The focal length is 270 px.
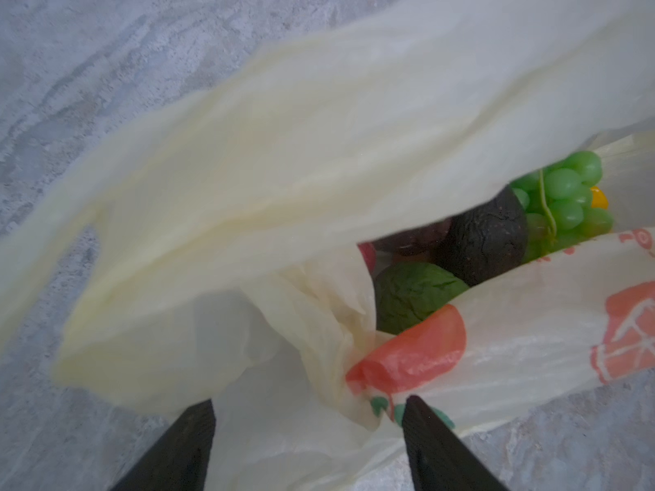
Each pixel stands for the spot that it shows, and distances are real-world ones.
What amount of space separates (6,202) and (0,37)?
10.4 cm

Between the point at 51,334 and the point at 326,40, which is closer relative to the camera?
the point at 51,334

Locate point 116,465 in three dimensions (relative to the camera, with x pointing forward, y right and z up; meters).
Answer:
(0.130, -0.106, -0.103)

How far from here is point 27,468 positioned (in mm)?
121

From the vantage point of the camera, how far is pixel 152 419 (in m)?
0.139

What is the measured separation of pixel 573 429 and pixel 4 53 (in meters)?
0.443

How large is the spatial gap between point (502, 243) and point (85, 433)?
0.799ft

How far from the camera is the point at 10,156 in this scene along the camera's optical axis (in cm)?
14.8

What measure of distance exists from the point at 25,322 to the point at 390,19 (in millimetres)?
330

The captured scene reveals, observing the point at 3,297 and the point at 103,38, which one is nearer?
the point at 3,297

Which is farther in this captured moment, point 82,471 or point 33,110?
point 33,110

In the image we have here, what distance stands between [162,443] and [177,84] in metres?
0.202

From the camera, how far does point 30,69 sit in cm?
16.1

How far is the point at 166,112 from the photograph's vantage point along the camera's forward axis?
178 millimetres

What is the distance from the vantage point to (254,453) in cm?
14.4

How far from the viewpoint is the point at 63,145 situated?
0.513 feet

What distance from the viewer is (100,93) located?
170 mm

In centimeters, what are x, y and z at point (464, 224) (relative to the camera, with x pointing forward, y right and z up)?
(16.9, 8.1, 1.1)

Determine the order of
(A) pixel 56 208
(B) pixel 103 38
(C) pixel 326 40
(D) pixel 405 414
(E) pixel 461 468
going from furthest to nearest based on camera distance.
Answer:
(C) pixel 326 40 > (B) pixel 103 38 > (A) pixel 56 208 > (D) pixel 405 414 > (E) pixel 461 468

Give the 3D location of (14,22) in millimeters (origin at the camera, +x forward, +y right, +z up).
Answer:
(165, -199, 133)

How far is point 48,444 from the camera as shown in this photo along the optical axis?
0.125 m

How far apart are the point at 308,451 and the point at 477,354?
4.03 inches

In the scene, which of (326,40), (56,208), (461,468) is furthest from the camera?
(326,40)
